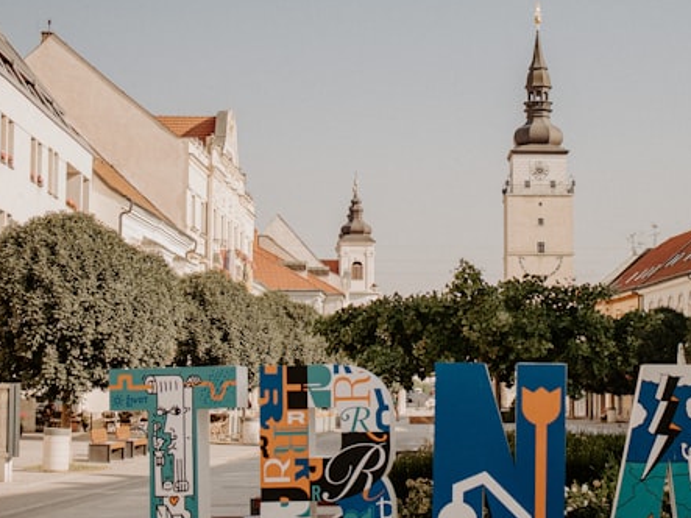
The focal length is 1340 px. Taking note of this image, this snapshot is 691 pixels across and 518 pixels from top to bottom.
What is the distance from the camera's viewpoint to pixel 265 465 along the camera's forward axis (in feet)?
39.0

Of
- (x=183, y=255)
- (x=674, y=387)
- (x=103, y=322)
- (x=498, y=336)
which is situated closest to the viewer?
(x=674, y=387)

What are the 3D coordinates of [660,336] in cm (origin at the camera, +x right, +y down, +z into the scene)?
(1703, 419, 7124)

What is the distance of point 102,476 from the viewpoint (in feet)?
99.9

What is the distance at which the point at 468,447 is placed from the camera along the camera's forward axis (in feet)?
38.7

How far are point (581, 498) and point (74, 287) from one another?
18.7 meters

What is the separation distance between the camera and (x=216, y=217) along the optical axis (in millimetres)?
75633

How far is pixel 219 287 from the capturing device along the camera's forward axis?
48452mm

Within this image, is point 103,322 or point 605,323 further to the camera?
point 103,322

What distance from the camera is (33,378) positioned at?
3145 centimetres

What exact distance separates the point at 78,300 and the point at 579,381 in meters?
13.8

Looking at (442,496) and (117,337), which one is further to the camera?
(117,337)

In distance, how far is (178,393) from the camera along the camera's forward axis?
39.7 feet

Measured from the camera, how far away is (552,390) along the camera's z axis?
1180cm

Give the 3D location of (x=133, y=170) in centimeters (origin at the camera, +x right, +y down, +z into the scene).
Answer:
(-1048, -438, 6813)

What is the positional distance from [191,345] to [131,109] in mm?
23484

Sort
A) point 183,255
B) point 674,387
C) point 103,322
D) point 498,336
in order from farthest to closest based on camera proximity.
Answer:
point 183,255 → point 103,322 → point 498,336 → point 674,387

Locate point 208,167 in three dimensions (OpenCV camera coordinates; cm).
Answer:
(-725, -487, 7264)

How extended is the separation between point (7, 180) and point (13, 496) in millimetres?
19232

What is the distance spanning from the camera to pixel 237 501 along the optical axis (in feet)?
74.0

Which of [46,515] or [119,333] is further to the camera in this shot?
[119,333]

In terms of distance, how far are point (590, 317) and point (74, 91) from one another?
51482 millimetres

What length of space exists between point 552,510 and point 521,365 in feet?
4.31
